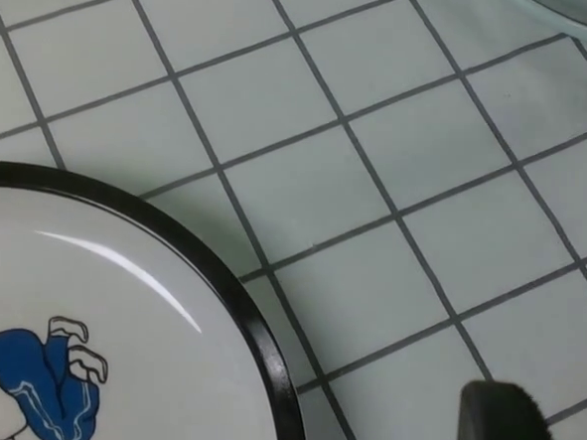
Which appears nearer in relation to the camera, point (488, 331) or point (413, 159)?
point (488, 331)

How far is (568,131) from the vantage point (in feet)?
1.07

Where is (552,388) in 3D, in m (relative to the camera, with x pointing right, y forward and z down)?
(0.082, 0.285, 0.054)

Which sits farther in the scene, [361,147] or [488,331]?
[361,147]

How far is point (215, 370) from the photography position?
26.6 cm

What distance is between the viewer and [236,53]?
0.33 metres

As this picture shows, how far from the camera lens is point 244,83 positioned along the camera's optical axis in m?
0.32

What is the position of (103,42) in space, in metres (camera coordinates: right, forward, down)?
(-0.069, 0.324, -0.064)

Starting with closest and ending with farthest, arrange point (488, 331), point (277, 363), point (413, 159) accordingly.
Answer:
point (277, 363)
point (488, 331)
point (413, 159)

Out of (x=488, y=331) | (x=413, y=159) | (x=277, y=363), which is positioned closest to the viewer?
(x=277, y=363)

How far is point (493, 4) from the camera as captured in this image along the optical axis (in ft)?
1.14

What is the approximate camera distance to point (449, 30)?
1.114 feet

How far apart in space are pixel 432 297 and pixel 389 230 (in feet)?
0.09

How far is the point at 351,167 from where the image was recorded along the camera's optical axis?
0.31 m

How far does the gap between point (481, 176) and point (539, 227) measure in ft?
0.09

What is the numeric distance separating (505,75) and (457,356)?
0.11 m

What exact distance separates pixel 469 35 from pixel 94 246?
0.531 feet

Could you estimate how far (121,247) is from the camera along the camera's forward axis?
10.87 inches

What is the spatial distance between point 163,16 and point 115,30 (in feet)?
0.06

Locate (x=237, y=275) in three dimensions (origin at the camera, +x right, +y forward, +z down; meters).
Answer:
(-0.018, 0.292, 0.018)

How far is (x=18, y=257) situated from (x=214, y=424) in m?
0.08

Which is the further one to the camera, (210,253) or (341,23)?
(341,23)

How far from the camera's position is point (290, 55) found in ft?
1.08
